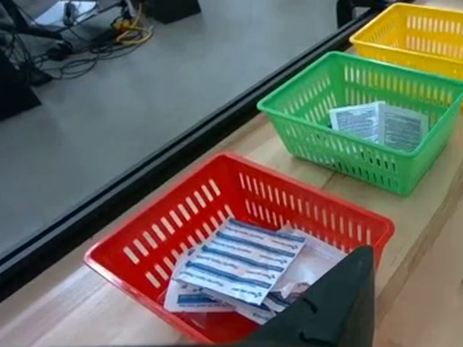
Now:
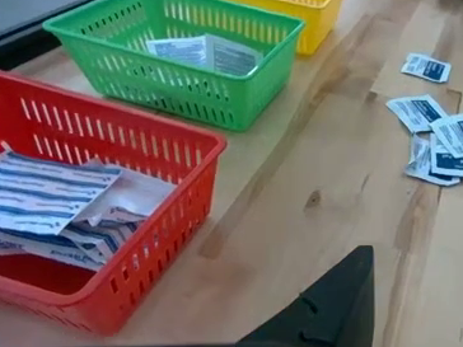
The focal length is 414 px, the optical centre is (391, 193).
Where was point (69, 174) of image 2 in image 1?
[268, 241]
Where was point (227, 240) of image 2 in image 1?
[387, 311]
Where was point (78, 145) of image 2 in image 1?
[275, 211]
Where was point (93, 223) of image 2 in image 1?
[284, 294]
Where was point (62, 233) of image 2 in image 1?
[263, 301]
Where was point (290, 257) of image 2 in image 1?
[445, 337]
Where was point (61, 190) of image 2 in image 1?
[263, 257]
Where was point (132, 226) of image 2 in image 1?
hidden
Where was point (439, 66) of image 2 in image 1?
out of view
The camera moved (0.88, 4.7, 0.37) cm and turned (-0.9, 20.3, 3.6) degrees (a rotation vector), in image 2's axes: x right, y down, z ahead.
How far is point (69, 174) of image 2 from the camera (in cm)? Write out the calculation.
Match in image 1: (268, 241)
Lens distortion: too large to triangulate
Depth: about 23.0 cm
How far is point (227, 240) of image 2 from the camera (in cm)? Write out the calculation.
Match in image 1: (387, 311)
Lens distortion: small
Without the rotation = (387, 311) rotated by (0.9, -20.3, -3.6) degrees = (242, 316)
Shift in y = 316 - 240 = 76 px
Pixels from centre = 316 - 193 = 123 px
Depth = (focal length * move down - pixels from centre * move ahead) / shift = (414 * 4.7 - 123 * 0.37) / 76 = (1945.8 - 45.51) / 76 = 1900.29 / 76 = 25.0 cm
